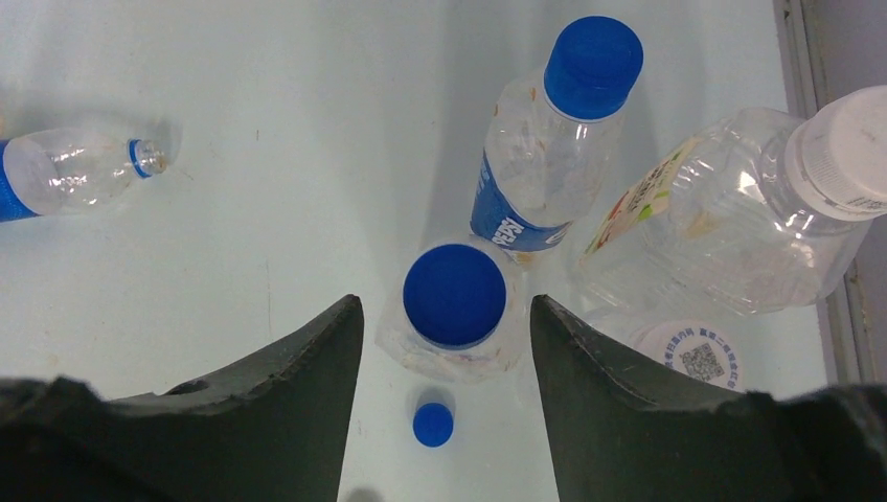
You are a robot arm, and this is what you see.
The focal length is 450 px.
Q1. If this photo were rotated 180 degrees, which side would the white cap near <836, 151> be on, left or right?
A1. left

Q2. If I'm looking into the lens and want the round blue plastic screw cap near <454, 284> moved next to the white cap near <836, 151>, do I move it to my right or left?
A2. left

